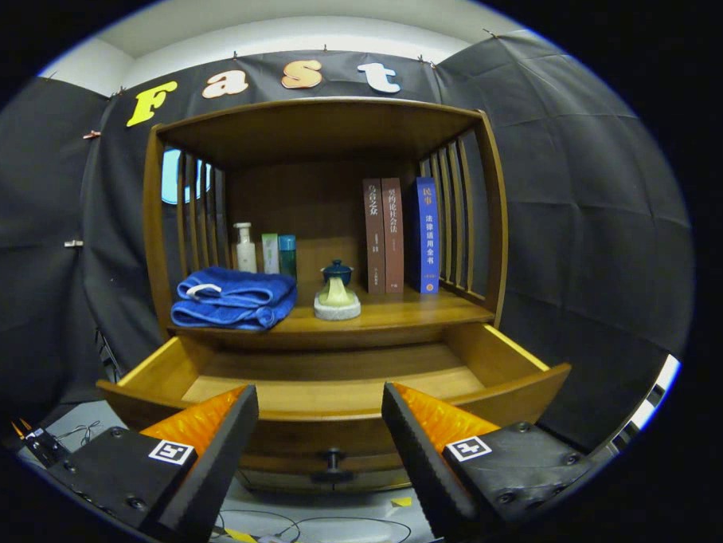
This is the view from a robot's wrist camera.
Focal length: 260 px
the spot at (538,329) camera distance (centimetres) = 75.8
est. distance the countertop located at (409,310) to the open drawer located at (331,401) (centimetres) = 20.6
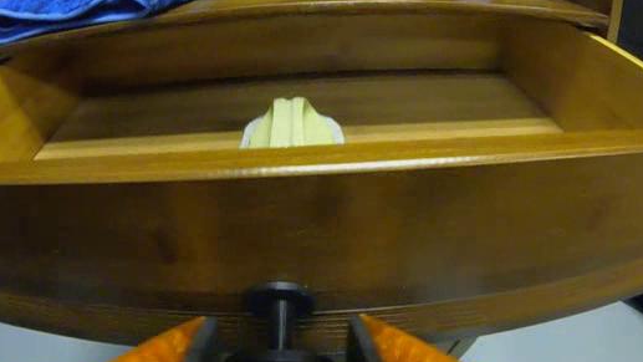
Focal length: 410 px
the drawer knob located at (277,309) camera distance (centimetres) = 14.4
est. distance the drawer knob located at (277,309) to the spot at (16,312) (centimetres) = 14.4
